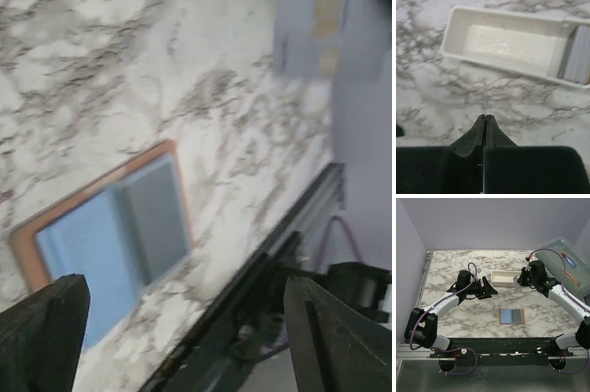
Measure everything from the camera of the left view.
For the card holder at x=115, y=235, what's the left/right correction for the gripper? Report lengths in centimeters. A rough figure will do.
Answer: Estimate: 6 centimeters to the left.
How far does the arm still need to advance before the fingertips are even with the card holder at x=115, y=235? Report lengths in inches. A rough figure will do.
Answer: The card holder at x=115, y=235: 5 inches.
